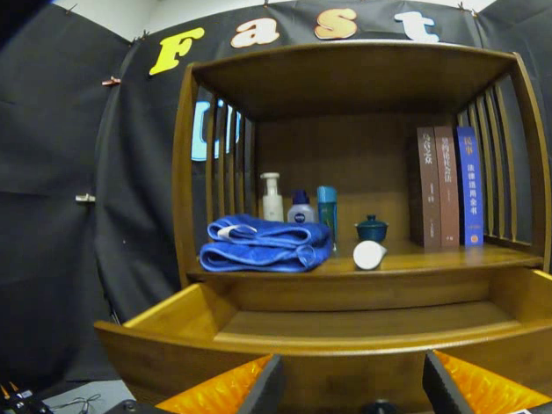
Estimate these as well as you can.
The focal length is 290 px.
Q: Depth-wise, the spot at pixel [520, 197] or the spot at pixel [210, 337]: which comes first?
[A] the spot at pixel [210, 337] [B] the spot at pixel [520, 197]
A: [A]
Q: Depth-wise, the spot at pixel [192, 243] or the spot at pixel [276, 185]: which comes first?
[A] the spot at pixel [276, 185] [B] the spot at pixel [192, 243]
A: [B]
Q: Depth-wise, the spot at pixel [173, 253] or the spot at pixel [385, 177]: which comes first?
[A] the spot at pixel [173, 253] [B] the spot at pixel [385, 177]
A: [B]
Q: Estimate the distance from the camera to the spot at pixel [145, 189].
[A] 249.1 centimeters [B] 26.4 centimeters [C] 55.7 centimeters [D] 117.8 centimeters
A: [D]
